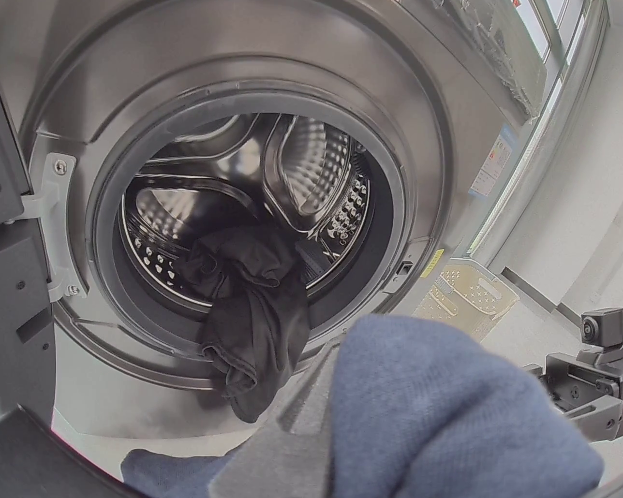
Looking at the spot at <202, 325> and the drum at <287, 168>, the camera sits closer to the spot at <202, 325>.
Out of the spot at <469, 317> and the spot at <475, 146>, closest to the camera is the spot at <475, 146>.
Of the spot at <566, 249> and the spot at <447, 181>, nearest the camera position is the spot at <447, 181>.
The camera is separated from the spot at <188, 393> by 12.9 inches.
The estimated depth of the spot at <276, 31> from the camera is 5.0 inches.
